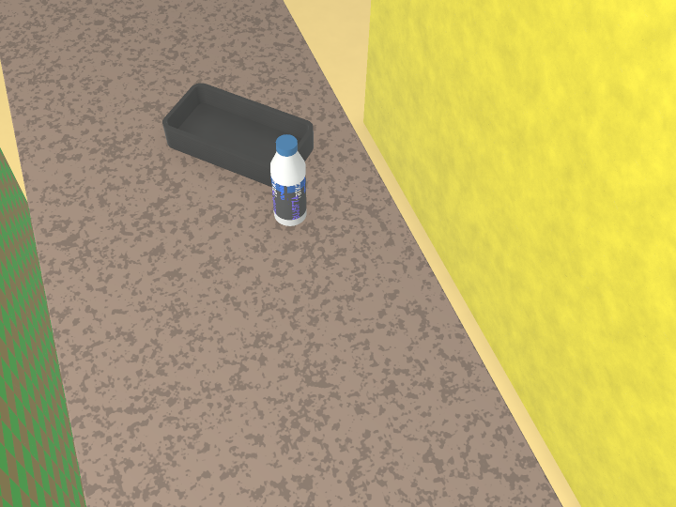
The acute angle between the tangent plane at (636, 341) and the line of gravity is 0°.
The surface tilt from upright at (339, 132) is 90°.
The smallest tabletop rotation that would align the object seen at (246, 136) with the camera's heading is 66°.
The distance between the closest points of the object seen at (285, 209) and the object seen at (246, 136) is 2.6 cm.
